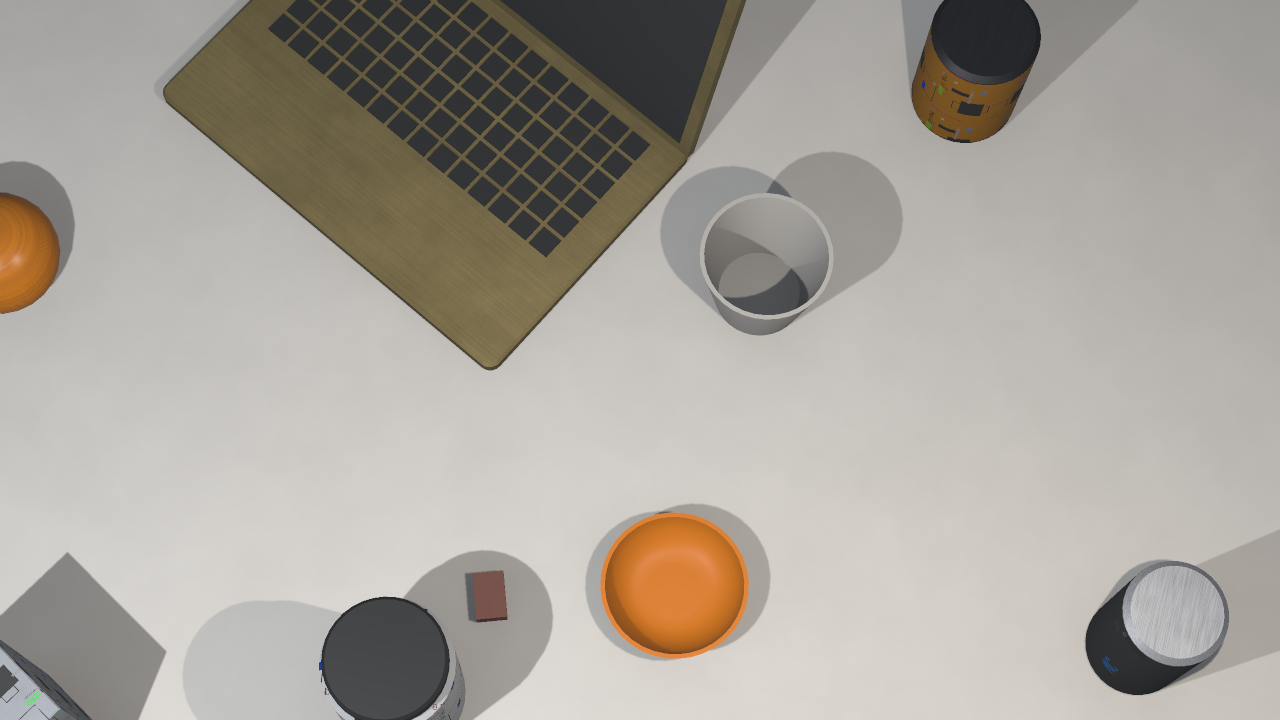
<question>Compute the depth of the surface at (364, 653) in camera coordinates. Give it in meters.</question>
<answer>approx. 1.40 metres</answer>
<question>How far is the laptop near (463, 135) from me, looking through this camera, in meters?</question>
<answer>approx. 1.63 metres</answer>
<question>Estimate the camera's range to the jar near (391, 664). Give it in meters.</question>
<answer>approx. 1.40 metres</answer>
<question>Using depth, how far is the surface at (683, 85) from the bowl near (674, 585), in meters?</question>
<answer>approx. 0.34 metres</answer>
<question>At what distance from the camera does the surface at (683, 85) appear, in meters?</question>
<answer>approx. 1.57 metres</answer>
